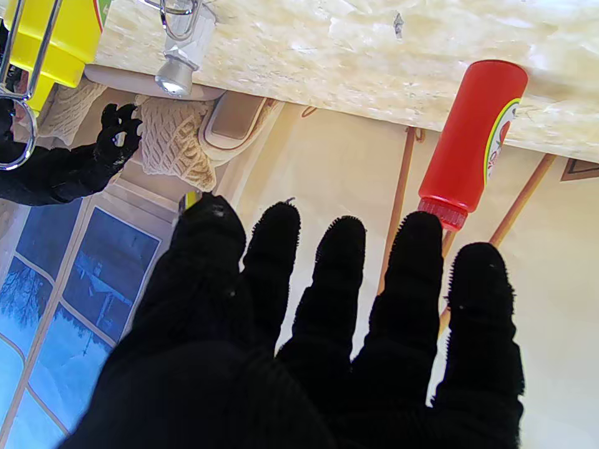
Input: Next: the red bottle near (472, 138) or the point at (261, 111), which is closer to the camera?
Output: The red bottle near (472, 138) sits closer.
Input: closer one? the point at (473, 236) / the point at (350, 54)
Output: The point at (350, 54), by the look of it.
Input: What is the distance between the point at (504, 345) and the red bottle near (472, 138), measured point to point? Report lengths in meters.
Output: Straight line: 0.213 m.
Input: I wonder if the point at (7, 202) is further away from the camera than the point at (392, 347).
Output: yes
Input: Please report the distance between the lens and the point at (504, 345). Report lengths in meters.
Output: Its depth is about 0.105 m.
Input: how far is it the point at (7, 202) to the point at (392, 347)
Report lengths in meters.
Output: Roughly 1.022 m.
